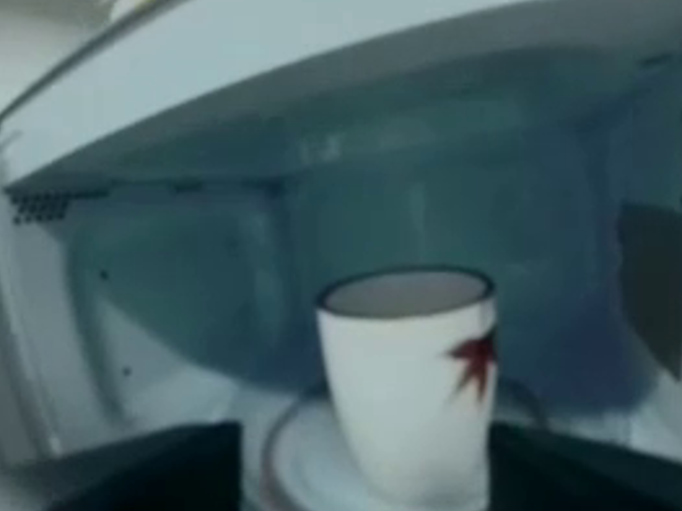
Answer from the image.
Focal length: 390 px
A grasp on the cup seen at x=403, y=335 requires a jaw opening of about 0.069 meters.
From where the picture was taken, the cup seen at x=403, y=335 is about 0.136 meters away.
